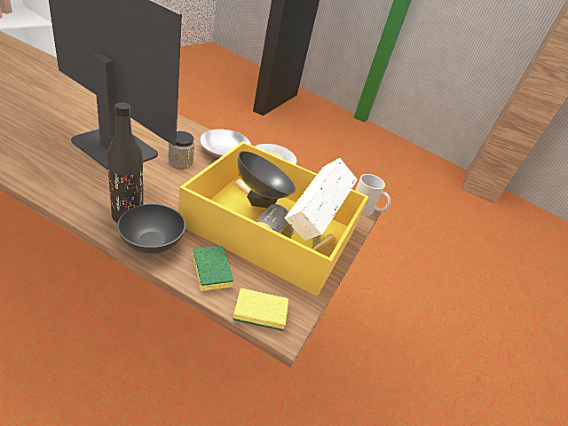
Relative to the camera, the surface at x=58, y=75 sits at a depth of 59.9 inches.
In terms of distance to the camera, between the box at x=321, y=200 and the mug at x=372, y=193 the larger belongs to the mug.
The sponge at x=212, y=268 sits 36.1 inches from the camera.
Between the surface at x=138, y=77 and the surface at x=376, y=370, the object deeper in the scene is the surface at x=376, y=370.
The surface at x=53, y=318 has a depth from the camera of 58.3 inches.
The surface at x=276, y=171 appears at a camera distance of 44.6 inches.
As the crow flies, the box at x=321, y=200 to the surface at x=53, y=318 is 45.3 inches.
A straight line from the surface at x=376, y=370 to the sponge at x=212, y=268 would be 38.8 inches long.
